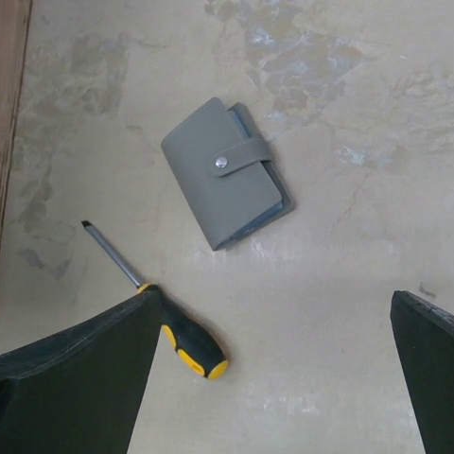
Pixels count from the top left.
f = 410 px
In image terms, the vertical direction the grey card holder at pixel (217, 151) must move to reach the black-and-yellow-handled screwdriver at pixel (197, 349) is down.
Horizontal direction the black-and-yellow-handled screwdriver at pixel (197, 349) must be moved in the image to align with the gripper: right.
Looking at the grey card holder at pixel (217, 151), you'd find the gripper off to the right in this shot.
